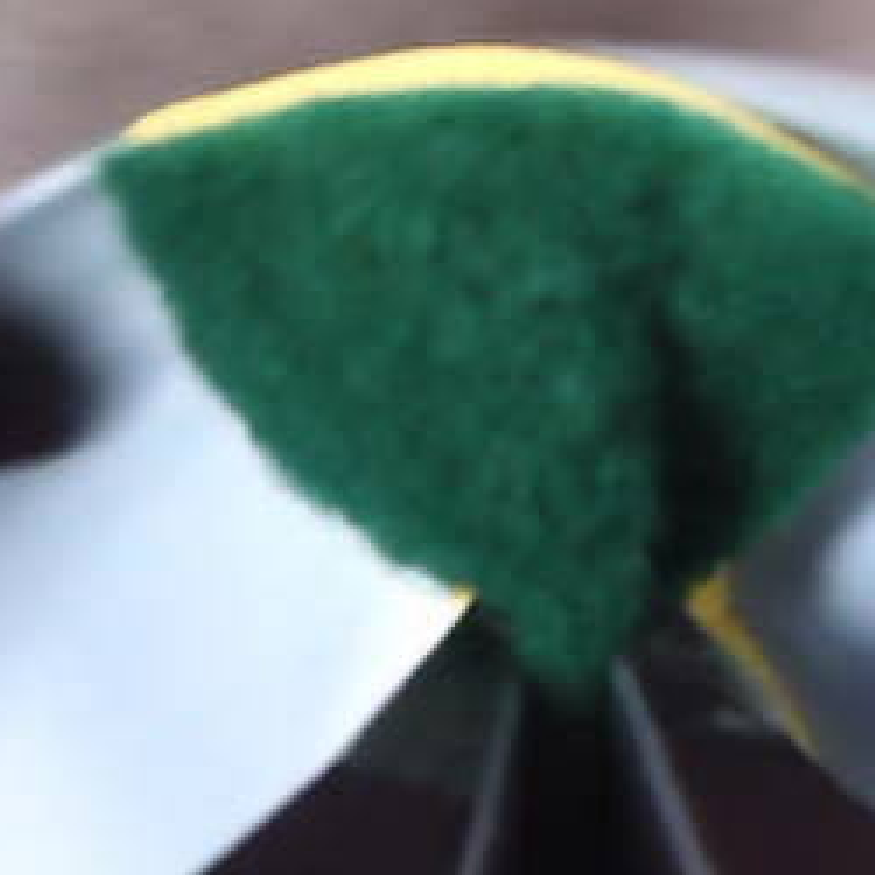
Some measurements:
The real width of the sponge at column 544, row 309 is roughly 2.4 in.
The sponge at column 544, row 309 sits 5.0 in from the camera.
